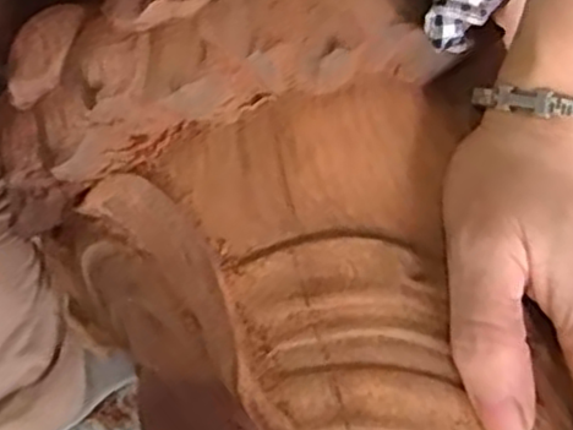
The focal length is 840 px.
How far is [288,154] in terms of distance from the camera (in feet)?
0.88

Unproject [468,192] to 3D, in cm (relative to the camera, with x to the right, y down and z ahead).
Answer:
(5.5, -0.7, 25.3)

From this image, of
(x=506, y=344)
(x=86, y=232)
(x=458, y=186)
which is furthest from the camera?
(x=86, y=232)

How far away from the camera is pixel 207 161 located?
0.27m

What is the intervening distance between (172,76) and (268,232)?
0.06m

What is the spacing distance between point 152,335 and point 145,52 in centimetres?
9.0

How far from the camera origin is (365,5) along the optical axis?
26.7cm

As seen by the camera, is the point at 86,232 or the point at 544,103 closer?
the point at 544,103

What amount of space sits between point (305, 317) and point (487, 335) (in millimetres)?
55

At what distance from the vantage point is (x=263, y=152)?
269mm

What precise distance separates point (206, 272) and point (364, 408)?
0.06 metres

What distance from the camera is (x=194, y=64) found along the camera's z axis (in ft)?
0.83

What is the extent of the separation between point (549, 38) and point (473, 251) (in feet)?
0.23

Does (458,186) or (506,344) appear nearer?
(506,344)

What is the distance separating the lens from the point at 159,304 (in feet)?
0.92

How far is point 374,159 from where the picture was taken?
0.882ft

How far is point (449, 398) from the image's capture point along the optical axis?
24.7 centimetres

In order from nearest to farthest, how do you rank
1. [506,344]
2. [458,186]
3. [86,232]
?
1. [506,344]
2. [458,186]
3. [86,232]

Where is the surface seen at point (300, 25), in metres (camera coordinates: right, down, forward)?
(0.004, -0.059, 0.260)

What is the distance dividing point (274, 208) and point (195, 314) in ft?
0.13

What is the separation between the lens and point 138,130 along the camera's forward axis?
0.28 m

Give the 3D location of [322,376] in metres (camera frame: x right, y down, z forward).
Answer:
(0.011, 0.047, 0.254)

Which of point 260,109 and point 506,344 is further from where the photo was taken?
point 260,109
